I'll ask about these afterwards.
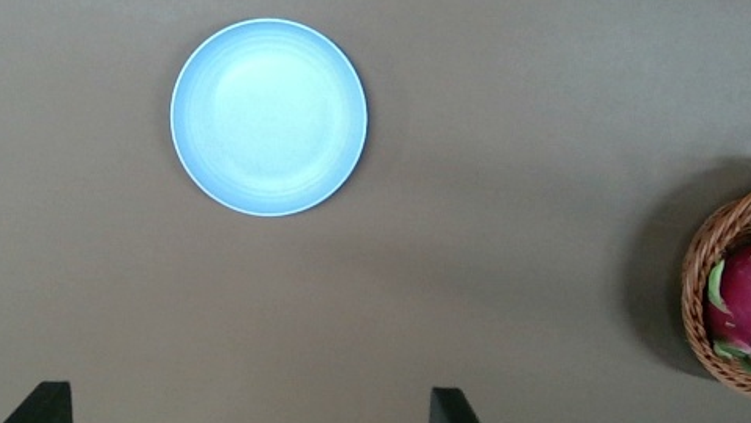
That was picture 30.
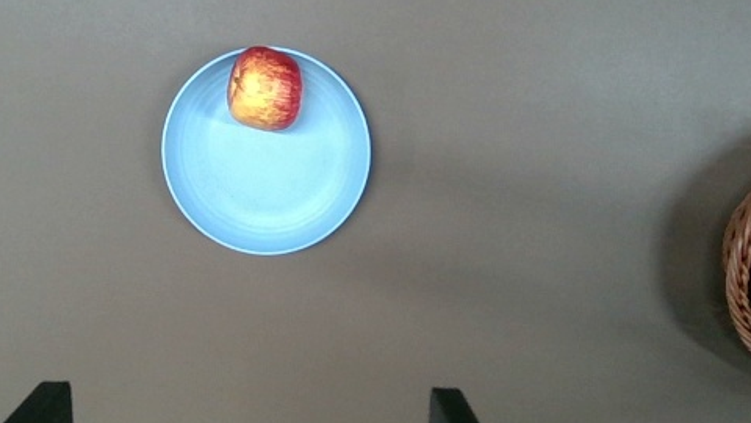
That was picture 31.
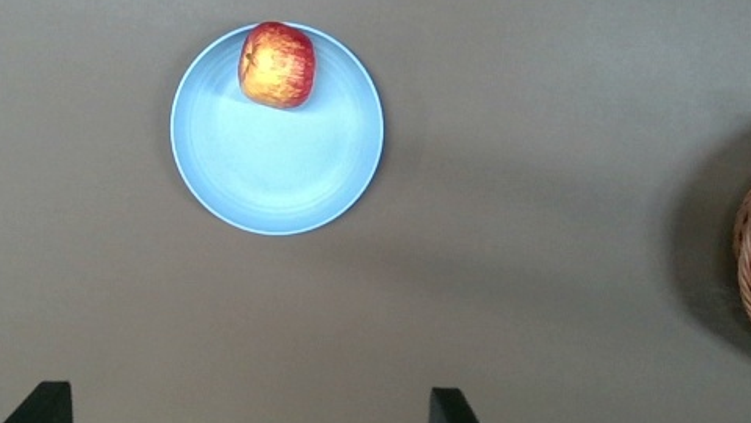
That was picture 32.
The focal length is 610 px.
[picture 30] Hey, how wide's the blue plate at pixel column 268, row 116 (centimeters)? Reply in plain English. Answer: About 20.5cm.
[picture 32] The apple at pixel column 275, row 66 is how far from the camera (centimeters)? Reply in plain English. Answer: It's roughly 51.9cm from the lens.
